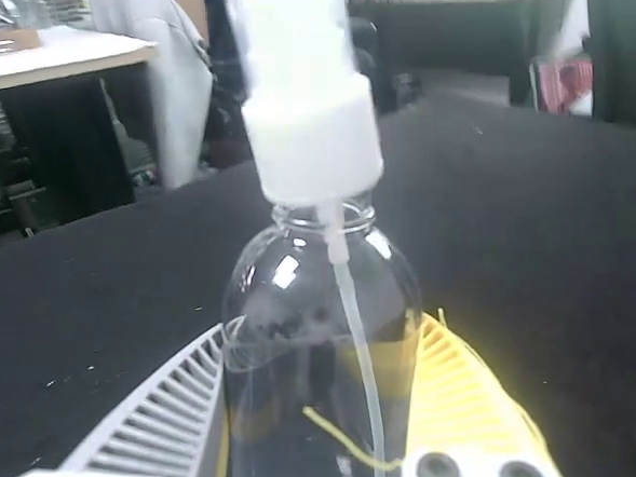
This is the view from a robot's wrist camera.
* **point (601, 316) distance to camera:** 23.2 cm
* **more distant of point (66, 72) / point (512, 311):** point (66, 72)
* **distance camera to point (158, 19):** 125.5 cm
